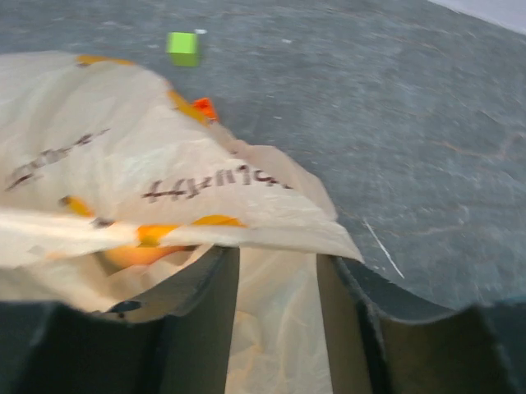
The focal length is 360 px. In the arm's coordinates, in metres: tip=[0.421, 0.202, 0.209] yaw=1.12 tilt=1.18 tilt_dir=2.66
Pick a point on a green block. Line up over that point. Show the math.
Green block: at (182, 41)
Where the gripper would land: (262, 275)
Offset right in the image ≈ -0.088 m
Offset up in the image ≈ 0.235 m
Image right, in the arm's axes = (cos(yaw), sin(yaw)) = (cos(1.12), sin(1.12)) = (0.436, 0.900)
Image up, in the arm's axes = (-sin(yaw), cos(yaw)) = (-0.900, 0.436)
Move = offset right · image right + offset up · image up = -0.088 · (0.436, 0.900) + 0.235 · (-0.900, 0.436) = (-0.250, 0.023) m
New position = tip + move = (0.421, 0.202) + (-0.250, 0.023) = (0.171, 0.225) m
Distance to move = √((-0.250)² + 0.023²) = 0.251 m
Lined up to begin with (within 0.02 m)? 0.251 ≥ 0.02, so no
